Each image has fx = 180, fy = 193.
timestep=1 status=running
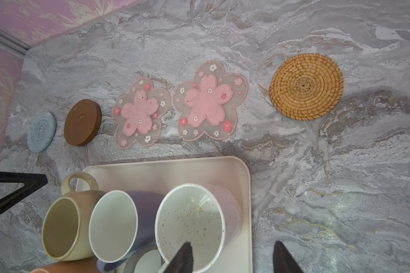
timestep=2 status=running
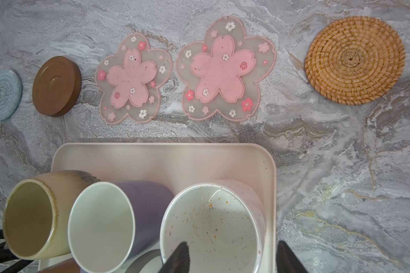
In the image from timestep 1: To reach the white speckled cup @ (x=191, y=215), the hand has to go left.
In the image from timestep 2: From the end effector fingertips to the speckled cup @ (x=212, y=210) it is 5.7 in.
